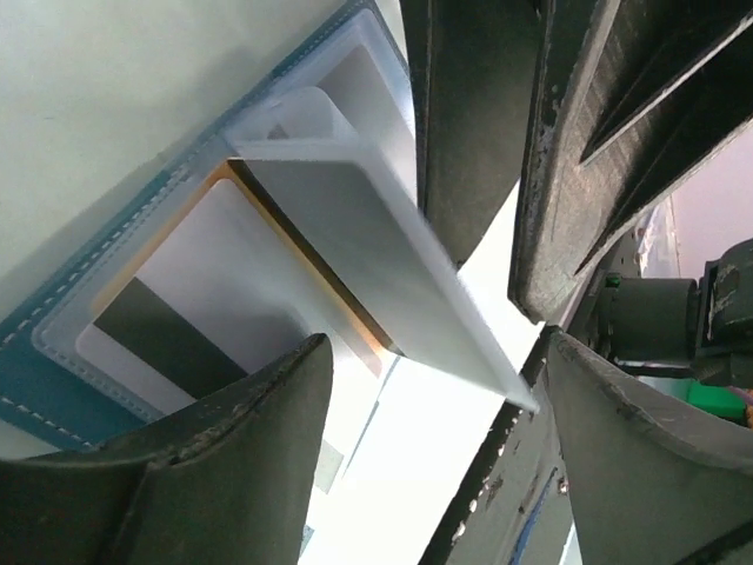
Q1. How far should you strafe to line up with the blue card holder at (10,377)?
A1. Left: 77 millimeters

